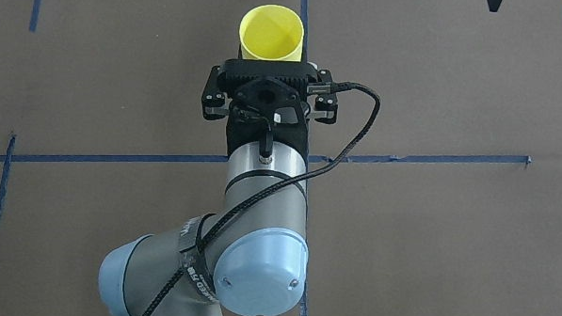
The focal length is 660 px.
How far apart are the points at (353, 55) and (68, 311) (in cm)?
52.8
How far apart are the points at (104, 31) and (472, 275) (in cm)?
63.4
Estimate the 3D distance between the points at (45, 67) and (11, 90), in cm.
5.8
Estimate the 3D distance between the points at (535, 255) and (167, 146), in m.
0.512
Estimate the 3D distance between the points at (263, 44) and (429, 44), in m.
0.331
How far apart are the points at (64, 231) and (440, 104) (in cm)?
53.9
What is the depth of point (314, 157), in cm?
89.7
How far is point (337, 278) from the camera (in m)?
0.839
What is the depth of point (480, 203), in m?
0.875
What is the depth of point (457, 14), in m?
0.983
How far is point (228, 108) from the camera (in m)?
0.678
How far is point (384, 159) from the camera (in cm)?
89.8
